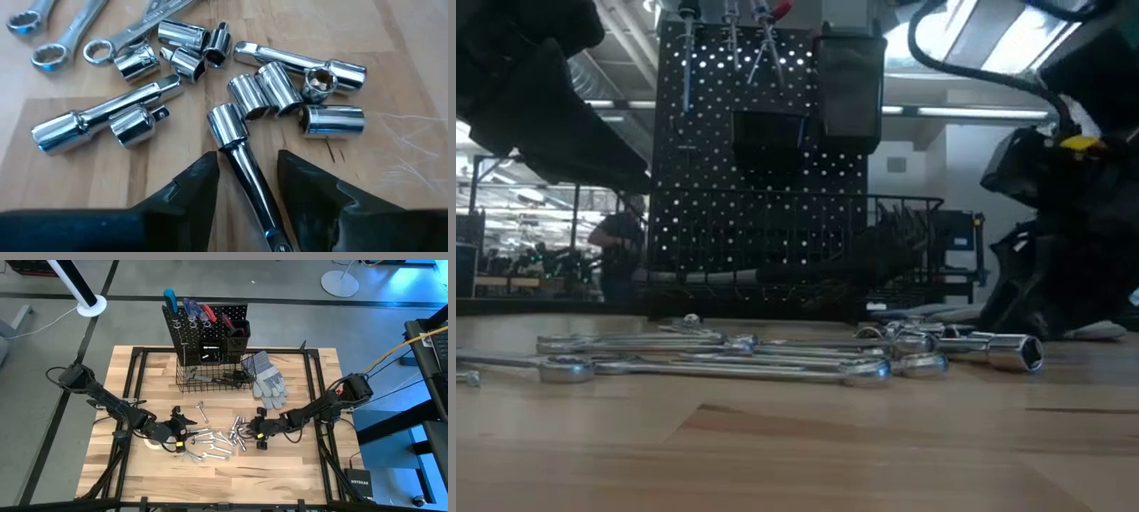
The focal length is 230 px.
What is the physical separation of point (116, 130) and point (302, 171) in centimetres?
7.5

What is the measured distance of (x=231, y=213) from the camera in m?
0.091

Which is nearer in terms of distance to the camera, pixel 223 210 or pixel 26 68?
pixel 223 210

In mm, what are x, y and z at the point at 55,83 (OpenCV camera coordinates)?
(-85, -20, 114)

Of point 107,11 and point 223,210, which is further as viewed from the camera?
point 107,11

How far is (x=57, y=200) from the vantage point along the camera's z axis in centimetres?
9.0

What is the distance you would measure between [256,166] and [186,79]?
0.055 m

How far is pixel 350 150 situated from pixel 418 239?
7.1 centimetres

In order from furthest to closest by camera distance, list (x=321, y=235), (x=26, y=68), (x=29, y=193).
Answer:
(x=26, y=68)
(x=29, y=193)
(x=321, y=235)

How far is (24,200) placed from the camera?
9.0cm

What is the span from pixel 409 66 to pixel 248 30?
0.298 ft

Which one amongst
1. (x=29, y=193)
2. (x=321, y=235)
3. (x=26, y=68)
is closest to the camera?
(x=321, y=235)

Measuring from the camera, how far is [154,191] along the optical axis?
0.093 meters

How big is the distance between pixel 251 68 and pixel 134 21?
0.244 ft

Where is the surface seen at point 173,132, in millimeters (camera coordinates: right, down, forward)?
(-23, 4, 105)

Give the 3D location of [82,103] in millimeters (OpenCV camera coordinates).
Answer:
(-68, -10, 109)

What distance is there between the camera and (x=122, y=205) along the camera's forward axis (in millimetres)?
90

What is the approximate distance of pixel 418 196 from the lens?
0.312 ft

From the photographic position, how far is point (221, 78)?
119 millimetres

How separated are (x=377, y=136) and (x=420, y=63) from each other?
5.6 cm

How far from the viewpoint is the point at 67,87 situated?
113 millimetres

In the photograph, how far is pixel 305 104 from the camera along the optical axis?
10.8 centimetres

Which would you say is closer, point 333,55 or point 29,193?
point 29,193
